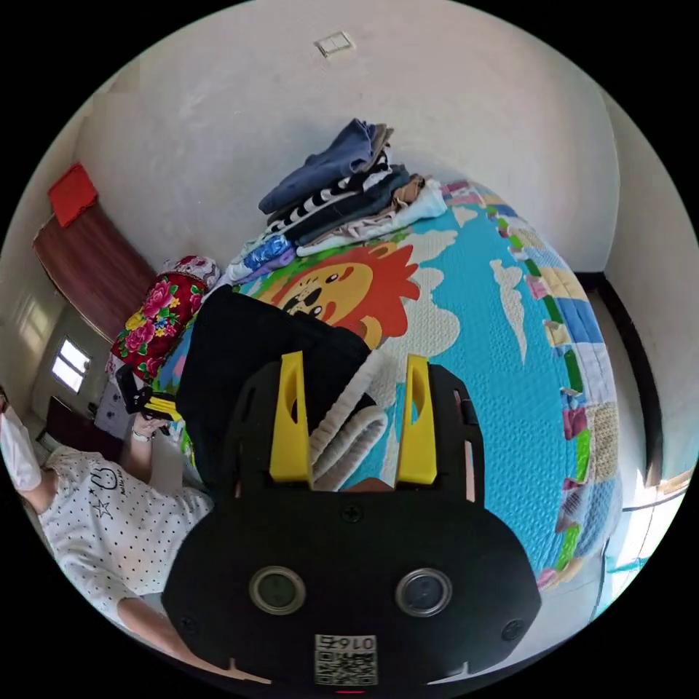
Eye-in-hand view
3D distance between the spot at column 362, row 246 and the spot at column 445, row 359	50.3 cm
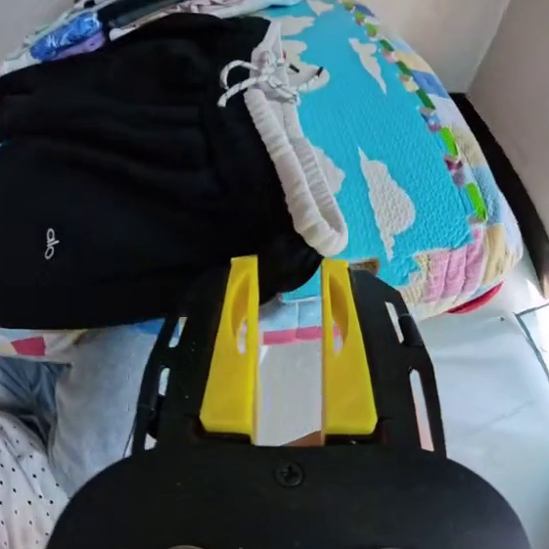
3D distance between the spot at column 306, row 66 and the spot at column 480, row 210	37.4 cm
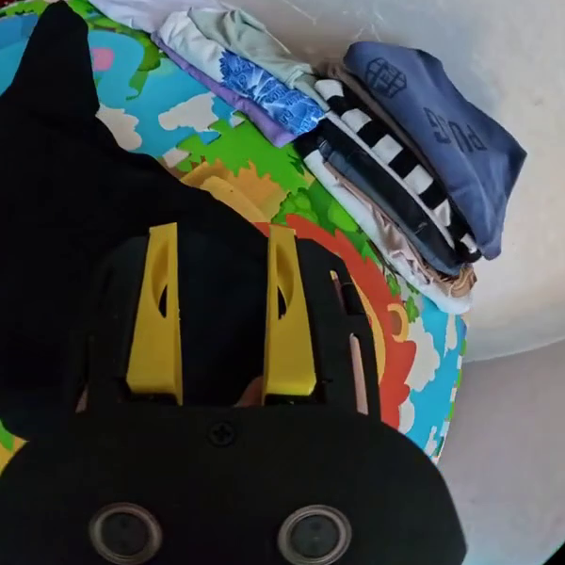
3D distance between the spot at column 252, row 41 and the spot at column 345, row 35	37.5 cm
